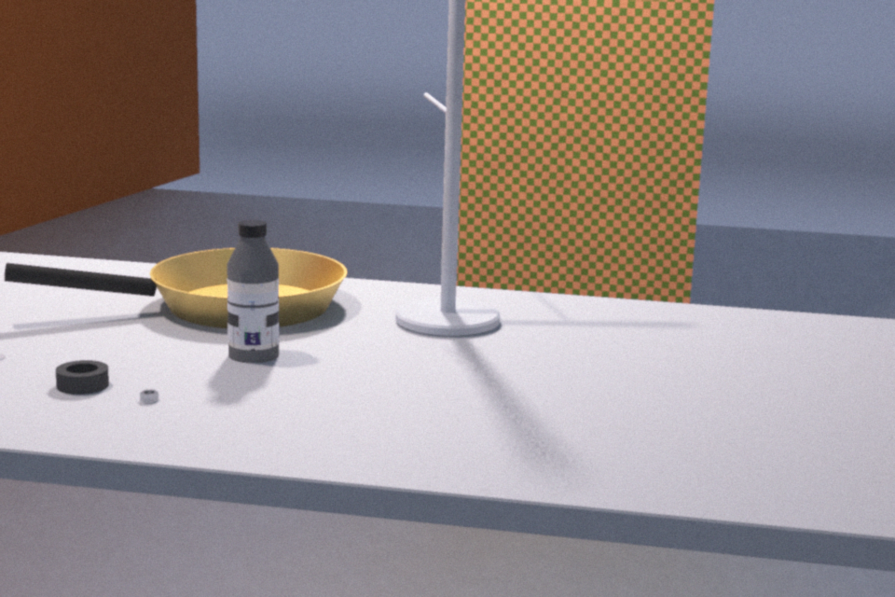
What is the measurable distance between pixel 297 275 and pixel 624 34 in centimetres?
177.0

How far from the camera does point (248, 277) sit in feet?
4.73

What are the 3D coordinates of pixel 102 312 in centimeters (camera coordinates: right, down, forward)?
(-41.6, 1.7, 163.1)

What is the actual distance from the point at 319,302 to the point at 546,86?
1.87m

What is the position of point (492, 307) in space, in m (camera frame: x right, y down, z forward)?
(0.055, 0.011, 1.653)

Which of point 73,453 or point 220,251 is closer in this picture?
point 73,453

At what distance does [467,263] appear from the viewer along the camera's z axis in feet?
11.54

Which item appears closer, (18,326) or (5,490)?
(18,326)

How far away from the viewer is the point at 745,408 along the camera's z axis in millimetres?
1377

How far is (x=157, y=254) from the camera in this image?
200.51 inches

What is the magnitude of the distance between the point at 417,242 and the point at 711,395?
4.01m

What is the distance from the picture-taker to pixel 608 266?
345.4 cm

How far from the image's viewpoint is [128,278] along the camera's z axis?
5.257ft

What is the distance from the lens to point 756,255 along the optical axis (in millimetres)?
5355

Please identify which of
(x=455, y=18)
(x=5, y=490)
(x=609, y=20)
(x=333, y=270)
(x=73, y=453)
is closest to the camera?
(x=73, y=453)

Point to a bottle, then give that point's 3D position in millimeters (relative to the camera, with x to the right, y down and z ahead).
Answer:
(253, 297), at (-208, -1, 1447)

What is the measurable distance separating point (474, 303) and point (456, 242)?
0.324ft

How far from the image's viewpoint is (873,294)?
4.84 meters
